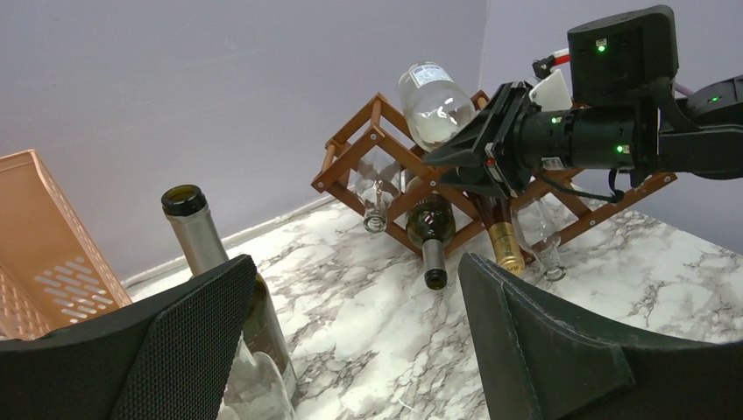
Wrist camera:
Working right-to-left across the frame, which of the gold-foiled bottle seen at (x=502, y=243) and the green bottle seen at (x=197, y=235) gets handled last, the green bottle seen at (x=197, y=235) or the gold-foiled bottle seen at (x=502, y=243)? the green bottle
Gust hitting the gold-foiled bottle seen at (x=502, y=243) on its centre-facing side: would it move right or left in the photo? right
If horizontal pixel positions are counted from the image's left edge, is the green bottle seen at (x=197, y=235)'s value larger or smaller than the gripper's? smaller
